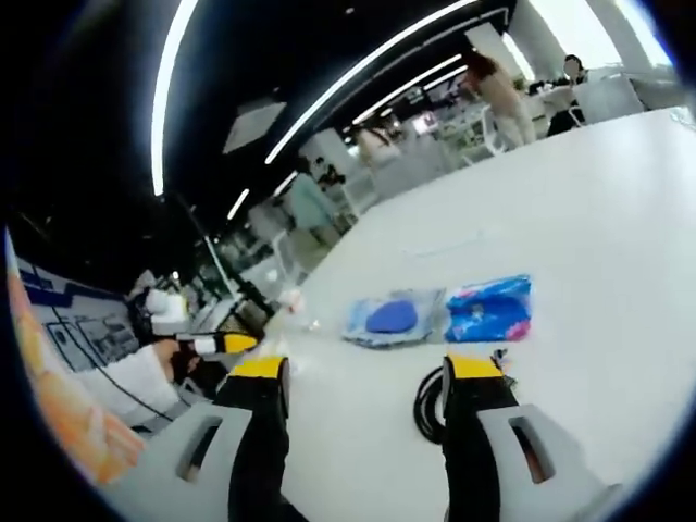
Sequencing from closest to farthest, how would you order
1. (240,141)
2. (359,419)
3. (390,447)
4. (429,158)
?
1. (390,447)
2. (359,419)
3. (429,158)
4. (240,141)

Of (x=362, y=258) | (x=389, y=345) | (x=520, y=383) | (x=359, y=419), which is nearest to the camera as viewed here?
(x=520, y=383)

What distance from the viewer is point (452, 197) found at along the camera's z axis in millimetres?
716

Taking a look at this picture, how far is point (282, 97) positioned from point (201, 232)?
3213mm

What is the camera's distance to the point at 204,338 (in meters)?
0.28

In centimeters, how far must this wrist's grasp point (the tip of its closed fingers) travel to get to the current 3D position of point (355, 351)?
29.8

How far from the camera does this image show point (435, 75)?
392.0cm

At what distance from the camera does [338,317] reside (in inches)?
21.17

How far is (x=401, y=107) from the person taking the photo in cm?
294.1

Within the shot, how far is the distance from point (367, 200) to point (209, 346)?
8.649ft

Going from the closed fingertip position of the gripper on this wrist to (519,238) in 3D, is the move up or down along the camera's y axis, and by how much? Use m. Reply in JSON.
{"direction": "up", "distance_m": 0.085}

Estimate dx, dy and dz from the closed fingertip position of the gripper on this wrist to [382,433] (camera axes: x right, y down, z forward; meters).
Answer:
(0.016, 0.171, 0.098)

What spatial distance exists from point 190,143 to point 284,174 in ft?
8.33

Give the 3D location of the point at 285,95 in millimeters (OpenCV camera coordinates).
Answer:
(-1212, -2572, 2922)

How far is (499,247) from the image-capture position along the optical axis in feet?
1.25

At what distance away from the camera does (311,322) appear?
22.20 inches

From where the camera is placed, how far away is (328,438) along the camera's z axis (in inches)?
9.96

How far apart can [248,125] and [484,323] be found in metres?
3.73

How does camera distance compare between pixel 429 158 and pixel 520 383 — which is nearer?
pixel 520 383

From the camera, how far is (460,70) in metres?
3.56

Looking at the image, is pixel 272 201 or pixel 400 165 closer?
pixel 400 165

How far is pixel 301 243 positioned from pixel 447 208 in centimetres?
437.1

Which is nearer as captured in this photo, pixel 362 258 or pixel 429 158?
pixel 362 258

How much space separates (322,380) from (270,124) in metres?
3.98

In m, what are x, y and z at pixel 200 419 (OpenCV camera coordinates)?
(-0.051, 0.052, 0.045)

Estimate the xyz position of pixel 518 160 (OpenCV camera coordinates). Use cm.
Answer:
(55.7, -33.3, 62.4)

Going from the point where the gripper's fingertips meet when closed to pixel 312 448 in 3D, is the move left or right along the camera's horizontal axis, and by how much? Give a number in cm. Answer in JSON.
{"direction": "left", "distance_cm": 8.3}
